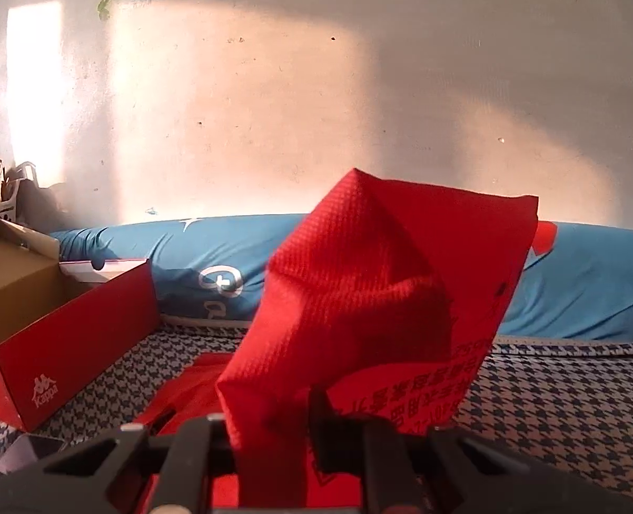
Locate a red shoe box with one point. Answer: (14,314)
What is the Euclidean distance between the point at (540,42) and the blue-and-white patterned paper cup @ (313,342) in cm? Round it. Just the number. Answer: not found
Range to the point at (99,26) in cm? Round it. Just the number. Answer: 69
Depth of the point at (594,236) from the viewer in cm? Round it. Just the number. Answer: 48
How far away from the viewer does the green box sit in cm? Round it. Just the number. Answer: not visible
